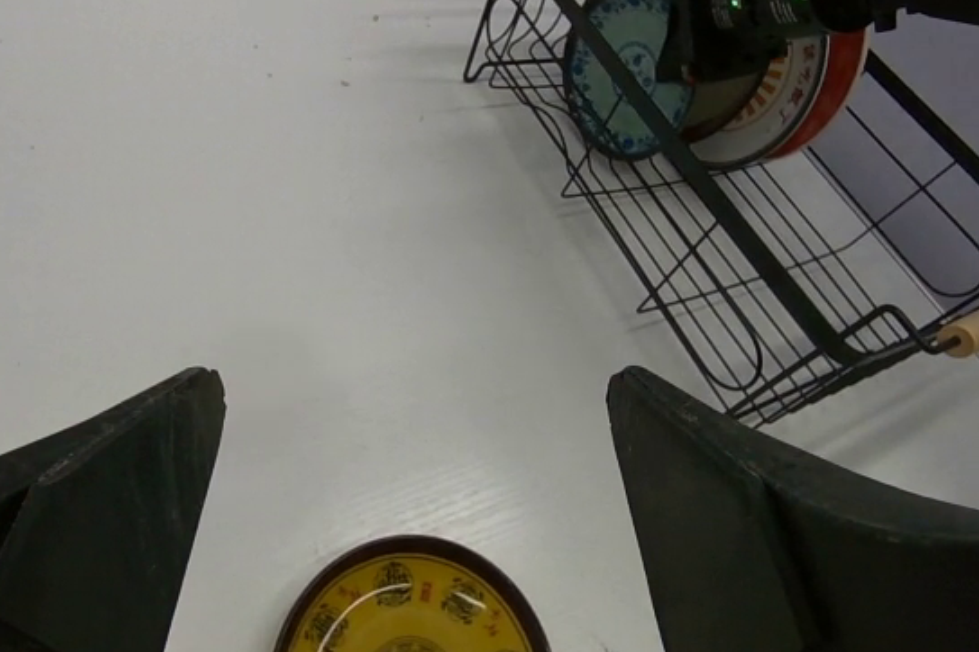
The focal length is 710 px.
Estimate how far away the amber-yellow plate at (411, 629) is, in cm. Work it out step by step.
Physical size ≈ 13.9 cm
Edge pixels: (283, 628), (539, 628)
Size in the image = 539 - 283 = 256 px
Depth = focal length · physical size / size in the image = 710 · 13.9 / 256 = 38.6 cm
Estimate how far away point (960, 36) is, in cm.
70.0
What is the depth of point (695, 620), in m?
0.103
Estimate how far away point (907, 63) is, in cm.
74.5
